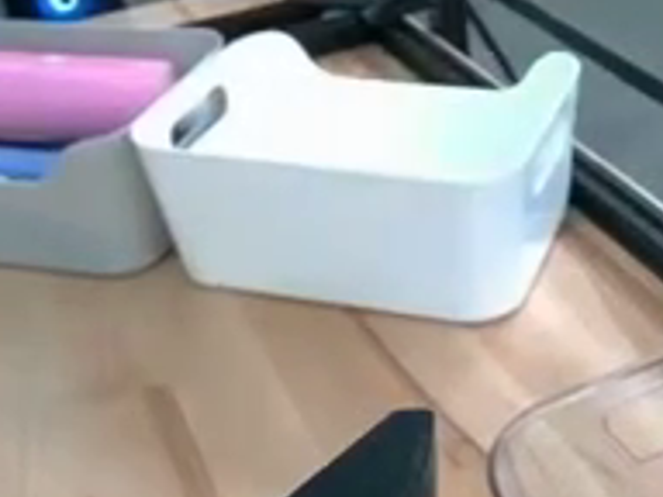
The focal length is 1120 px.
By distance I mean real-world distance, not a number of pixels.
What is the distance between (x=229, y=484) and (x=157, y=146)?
16.7cm

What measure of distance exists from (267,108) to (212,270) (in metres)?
0.116

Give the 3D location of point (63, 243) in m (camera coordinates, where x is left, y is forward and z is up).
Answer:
(0.133, 0.597, 0.002)

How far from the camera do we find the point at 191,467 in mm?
471

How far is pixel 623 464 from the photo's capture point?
0.432 metres

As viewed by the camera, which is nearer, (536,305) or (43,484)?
(43,484)

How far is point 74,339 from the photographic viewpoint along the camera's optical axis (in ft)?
1.828

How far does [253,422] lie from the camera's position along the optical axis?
488 mm

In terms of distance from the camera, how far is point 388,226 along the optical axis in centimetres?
50.3

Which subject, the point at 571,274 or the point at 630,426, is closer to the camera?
the point at 630,426

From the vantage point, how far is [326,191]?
1.662 feet

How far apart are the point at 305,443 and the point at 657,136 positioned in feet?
6.648

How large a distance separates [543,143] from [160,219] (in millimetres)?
204

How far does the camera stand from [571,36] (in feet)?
9.300

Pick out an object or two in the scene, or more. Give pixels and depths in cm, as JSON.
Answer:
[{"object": "bottle", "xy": [46, 88], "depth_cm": 64.6}, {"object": "white bin", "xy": [374, 201], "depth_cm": 49.8}]

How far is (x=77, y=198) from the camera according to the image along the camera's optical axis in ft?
1.876

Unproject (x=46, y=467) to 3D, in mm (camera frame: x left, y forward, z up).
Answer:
(115, 482, -91)

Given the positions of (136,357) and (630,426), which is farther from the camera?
(136,357)
